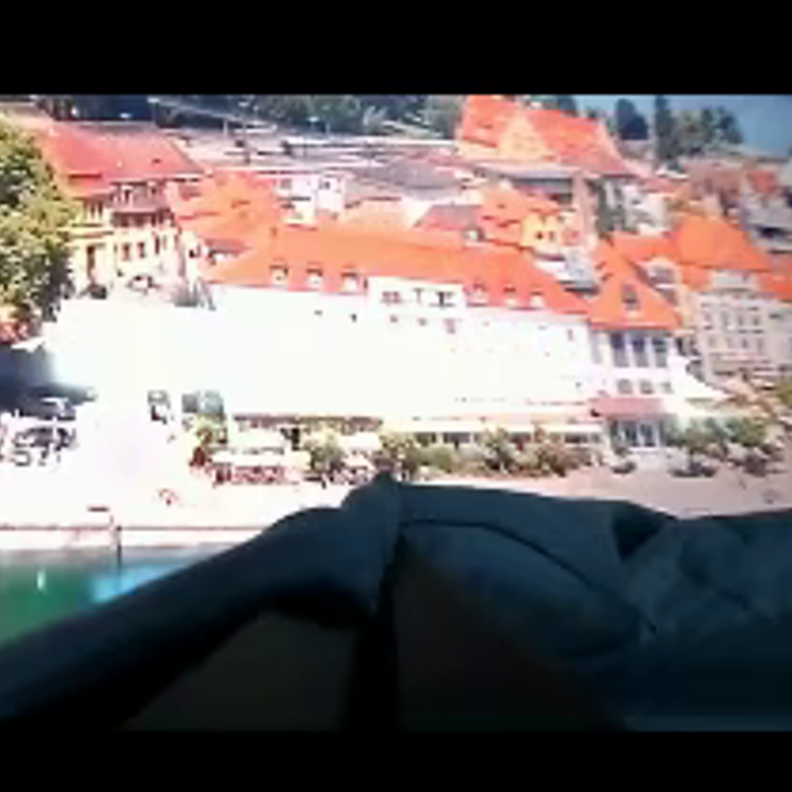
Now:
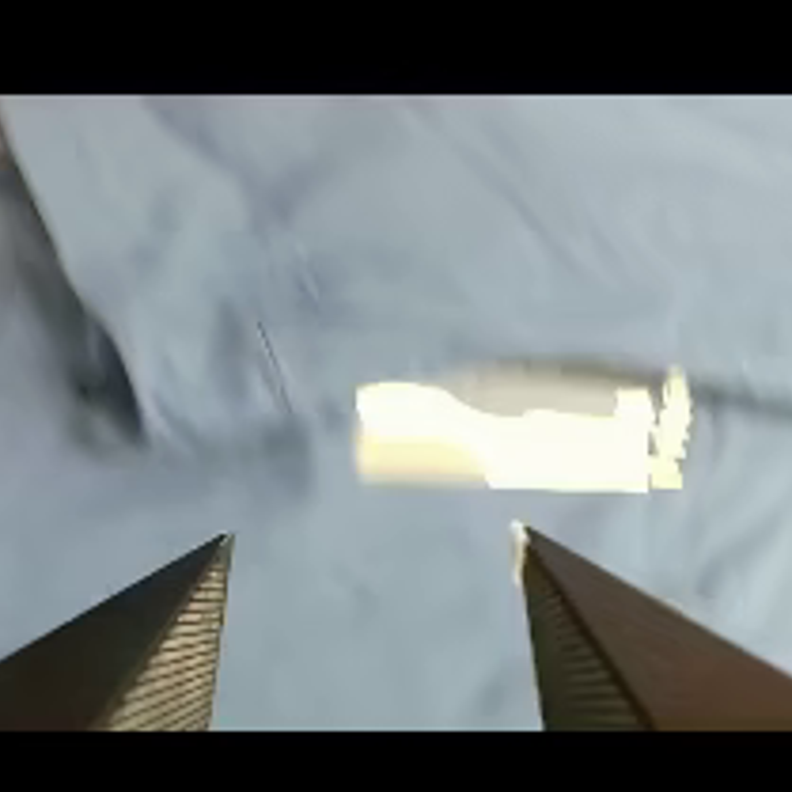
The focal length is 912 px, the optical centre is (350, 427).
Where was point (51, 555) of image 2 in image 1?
out of view
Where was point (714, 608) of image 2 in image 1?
out of view
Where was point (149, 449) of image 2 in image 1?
out of view
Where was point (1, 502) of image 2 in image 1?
out of view
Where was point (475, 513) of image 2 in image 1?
out of view
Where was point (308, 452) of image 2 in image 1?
out of view
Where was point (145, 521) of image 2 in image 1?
out of view
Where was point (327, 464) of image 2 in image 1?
out of view
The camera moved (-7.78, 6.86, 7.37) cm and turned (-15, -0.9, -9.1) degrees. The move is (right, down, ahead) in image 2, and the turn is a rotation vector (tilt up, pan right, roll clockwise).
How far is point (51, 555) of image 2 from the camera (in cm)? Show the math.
In image 1: out of view, so can't triangulate
Estimated depth ~ 28.6 cm
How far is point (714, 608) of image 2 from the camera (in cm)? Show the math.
In image 1: out of view, so can't triangulate
Estimated depth ~ 40.8 cm
